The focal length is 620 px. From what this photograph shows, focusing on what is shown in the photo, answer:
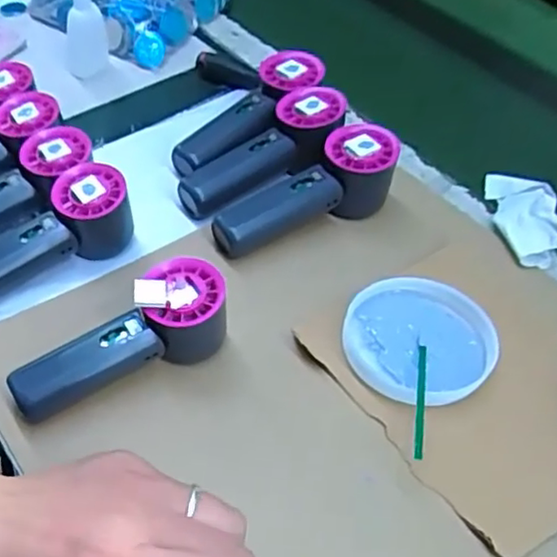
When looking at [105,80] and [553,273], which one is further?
[105,80]

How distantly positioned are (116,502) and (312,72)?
46.9 centimetres

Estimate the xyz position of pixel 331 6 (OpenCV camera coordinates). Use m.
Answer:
(0.054, -0.325, 0.867)

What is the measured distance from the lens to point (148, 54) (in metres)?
0.699

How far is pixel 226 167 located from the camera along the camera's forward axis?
542mm

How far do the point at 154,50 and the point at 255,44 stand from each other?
11.6 centimetres

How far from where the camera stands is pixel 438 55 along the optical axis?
32.45 inches

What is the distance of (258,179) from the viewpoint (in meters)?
0.546

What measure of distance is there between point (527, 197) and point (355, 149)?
6.16 inches

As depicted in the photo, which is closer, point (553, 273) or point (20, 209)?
point (20, 209)

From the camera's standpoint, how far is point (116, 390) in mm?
414

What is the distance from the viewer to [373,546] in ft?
1.192

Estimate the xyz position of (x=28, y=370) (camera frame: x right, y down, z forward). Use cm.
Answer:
(-16.2, 5.9, 37.9)

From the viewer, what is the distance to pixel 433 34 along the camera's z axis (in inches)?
33.02

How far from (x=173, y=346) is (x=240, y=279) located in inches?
3.73

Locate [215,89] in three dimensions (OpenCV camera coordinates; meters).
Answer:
(-0.070, -0.186, 0.680)

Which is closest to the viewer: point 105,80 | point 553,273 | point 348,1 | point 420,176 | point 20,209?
point 20,209

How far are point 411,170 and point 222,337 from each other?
0.879 ft

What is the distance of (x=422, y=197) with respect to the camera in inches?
23.38

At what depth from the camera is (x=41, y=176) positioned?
0.494 metres

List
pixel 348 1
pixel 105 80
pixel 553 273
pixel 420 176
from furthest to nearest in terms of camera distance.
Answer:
pixel 348 1 > pixel 105 80 > pixel 420 176 > pixel 553 273

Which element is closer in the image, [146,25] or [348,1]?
[146,25]

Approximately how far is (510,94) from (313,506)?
0.564m
